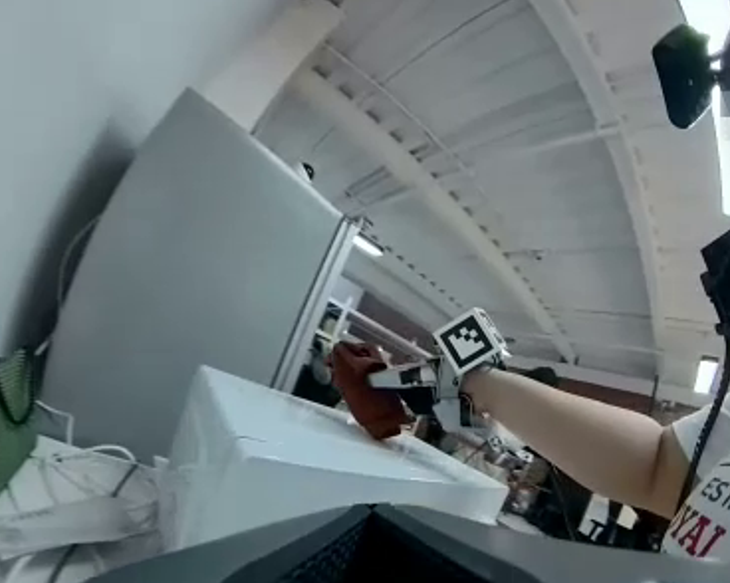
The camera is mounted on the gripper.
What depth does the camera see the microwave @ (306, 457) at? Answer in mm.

215 mm

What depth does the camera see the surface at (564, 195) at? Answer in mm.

2062 mm

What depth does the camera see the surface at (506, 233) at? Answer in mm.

2799 mm

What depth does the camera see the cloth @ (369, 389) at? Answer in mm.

411 mm

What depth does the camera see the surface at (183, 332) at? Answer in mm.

570 mm

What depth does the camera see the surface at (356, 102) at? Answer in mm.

2159 mm

